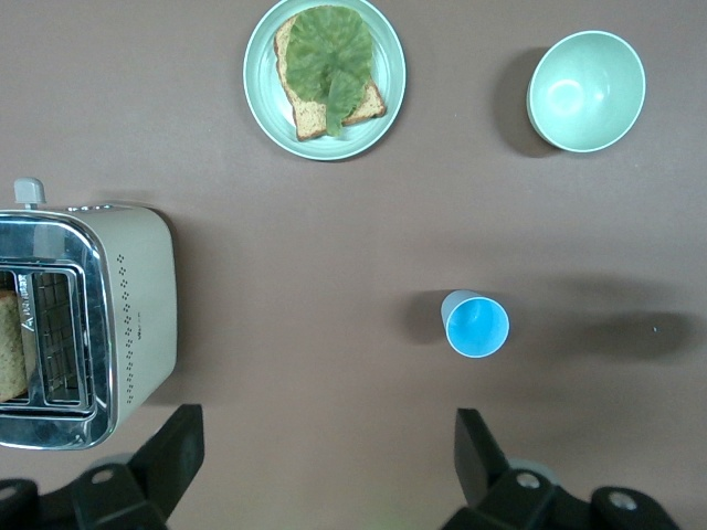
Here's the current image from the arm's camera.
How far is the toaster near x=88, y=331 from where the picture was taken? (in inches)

16.7 inches

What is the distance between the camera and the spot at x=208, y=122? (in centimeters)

55.6 centimeters

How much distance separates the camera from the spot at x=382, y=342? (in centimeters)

61.3 centimeters

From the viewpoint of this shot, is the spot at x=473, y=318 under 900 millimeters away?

Yes

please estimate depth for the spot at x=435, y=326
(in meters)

0.609 meters

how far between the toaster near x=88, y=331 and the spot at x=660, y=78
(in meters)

0.736 meters

